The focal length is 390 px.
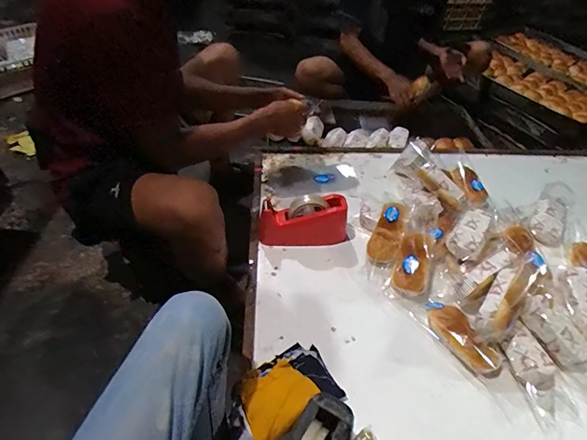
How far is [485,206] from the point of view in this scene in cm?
98.3

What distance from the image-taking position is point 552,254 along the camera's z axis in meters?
0.914

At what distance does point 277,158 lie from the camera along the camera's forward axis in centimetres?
115.4

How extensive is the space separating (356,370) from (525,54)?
1920 mm

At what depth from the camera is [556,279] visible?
2.716 feet

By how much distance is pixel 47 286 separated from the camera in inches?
42.26

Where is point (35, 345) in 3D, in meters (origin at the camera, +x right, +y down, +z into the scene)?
(-0.643, 0.313, 0.979)

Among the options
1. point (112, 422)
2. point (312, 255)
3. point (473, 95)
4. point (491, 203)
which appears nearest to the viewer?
point (112, 422)

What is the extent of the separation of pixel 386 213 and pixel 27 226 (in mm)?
1128

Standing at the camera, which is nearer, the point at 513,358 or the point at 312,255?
the point at 513,358

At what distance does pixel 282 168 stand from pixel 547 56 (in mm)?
1642

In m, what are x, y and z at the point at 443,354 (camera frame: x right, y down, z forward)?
(0.275, 0.246, 0.701)

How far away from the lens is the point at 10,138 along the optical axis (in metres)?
1.459

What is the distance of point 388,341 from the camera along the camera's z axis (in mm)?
734

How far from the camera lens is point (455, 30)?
2.002m

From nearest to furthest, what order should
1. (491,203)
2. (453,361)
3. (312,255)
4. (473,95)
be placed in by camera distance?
(453,361), (312,255), (491,203), (473,95)

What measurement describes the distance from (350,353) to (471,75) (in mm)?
1368

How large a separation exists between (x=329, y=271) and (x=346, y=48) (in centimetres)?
103.2

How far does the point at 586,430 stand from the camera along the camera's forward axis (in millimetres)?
614

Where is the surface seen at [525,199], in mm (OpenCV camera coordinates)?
(606, -53, 994)

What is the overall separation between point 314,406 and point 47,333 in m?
0.785

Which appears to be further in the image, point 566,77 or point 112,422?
point 566,77

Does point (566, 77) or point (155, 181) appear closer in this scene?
point (155, 181)
